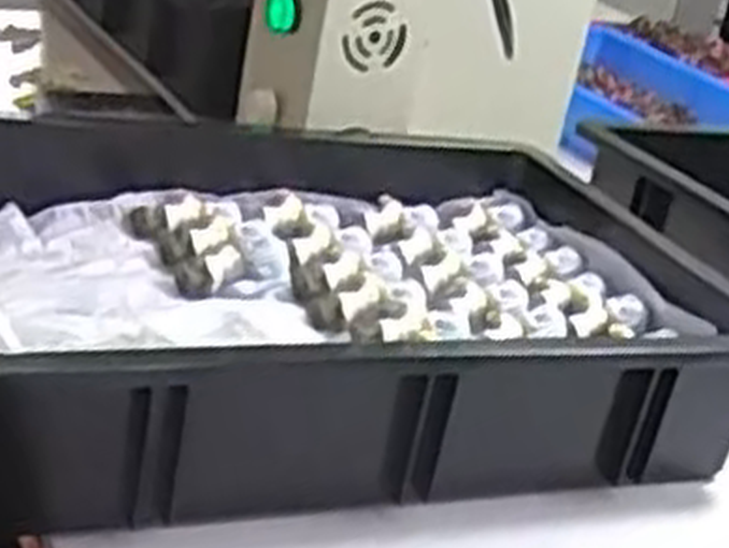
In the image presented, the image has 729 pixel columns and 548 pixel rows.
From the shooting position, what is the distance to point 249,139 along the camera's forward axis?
0.834m

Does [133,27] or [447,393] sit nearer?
[447,393]

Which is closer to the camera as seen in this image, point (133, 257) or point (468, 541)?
point (468, 541)

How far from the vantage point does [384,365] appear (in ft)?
1.889

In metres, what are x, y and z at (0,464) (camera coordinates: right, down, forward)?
(-0.273, 0.144, 1.005)

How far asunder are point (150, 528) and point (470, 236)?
13.47 inches

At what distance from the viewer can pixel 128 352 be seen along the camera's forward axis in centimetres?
53.3

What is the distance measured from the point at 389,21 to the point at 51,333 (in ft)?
1.487

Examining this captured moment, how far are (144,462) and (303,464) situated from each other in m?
0.077

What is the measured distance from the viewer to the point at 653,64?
147.2 cm

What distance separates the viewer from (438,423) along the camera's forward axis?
0.605m

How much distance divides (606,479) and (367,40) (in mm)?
377

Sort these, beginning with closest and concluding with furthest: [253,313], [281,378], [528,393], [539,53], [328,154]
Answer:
[281,378] < [528,393] < [253,313] < [328,154] < [539,53]

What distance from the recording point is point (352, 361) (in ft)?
1.873

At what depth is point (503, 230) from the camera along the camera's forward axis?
86.2cm

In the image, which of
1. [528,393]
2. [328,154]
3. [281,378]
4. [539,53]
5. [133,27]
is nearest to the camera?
[281,378]

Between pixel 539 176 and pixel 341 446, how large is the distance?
35.3 cm

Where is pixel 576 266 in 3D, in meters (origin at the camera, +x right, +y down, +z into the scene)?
(0.132, -0.005, 0.820)

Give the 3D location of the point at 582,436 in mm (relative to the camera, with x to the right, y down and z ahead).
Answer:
(108, 81, 652)

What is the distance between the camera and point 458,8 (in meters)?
0.937

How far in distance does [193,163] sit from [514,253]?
8.17 inches

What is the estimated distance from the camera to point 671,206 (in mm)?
929

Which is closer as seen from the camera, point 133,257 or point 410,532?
point 410,532
